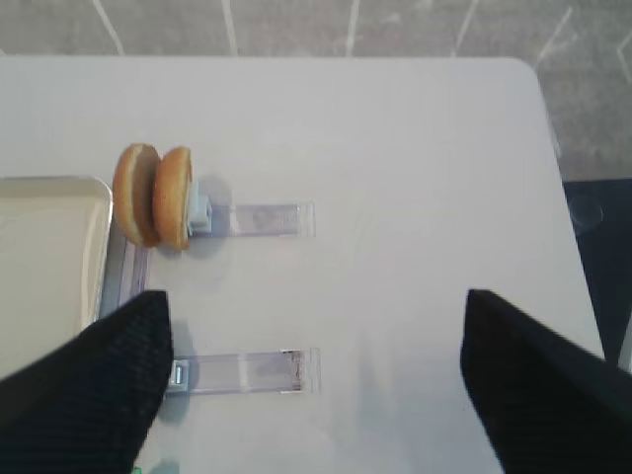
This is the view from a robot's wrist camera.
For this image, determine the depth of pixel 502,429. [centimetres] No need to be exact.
I'd estimate 10 centimetres.
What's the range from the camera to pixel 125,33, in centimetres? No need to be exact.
The camera is 136 centimetres from pixel 125,33.
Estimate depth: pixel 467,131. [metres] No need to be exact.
0.54 metres or so.
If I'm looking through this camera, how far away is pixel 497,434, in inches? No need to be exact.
That's 4 inches.
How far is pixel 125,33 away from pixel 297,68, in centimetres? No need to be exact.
I get 101 centimetres.
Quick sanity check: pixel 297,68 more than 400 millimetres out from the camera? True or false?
True
